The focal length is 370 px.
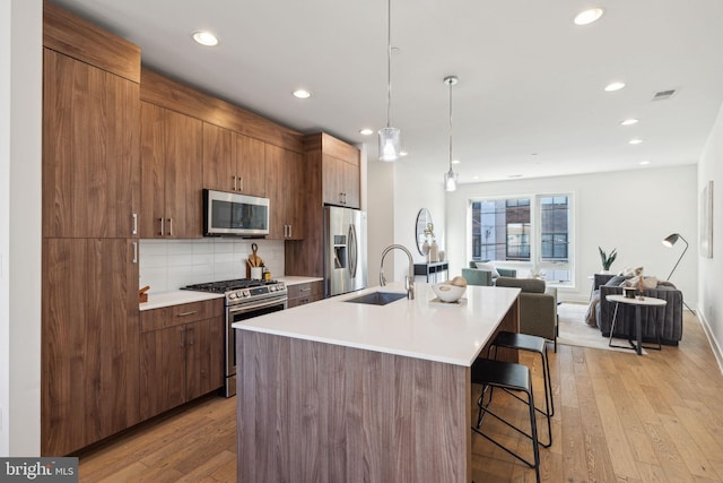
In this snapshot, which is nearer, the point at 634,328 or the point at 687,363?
the point at 687,363

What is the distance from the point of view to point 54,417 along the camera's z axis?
203cm

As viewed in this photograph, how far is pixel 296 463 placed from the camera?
5.66 feet

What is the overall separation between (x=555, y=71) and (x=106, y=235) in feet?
11.1

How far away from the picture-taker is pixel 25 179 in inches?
71.2

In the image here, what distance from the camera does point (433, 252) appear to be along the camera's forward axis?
731 cm

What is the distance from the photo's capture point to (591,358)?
4035 millimetres

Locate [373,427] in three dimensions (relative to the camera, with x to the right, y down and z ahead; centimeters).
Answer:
(5, 77, 156)

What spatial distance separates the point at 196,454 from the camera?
7.51 ft

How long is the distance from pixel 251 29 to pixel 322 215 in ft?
7.20

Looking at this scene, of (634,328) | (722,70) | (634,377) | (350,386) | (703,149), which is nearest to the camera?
(350,386)

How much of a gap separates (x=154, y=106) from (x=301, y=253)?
2.15 metres

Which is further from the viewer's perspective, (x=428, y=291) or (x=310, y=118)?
(x=310, y=118)

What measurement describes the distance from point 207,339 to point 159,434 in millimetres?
692

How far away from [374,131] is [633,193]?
5.66 metres

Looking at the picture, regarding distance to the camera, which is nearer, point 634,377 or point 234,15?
point 234,15

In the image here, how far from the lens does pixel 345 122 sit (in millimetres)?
4168

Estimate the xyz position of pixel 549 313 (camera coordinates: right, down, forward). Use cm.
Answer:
(213, 82, 424)

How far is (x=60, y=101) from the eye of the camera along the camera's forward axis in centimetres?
206

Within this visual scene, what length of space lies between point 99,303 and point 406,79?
269 cm

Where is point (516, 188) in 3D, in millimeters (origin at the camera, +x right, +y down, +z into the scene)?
(3420, -1169, 8234)

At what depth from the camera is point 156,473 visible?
6.88 ft

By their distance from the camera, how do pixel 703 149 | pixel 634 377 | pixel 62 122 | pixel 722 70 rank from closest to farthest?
pixel 62 122 → pixel 722 70 → pixel 634 377 → pixel 703 149
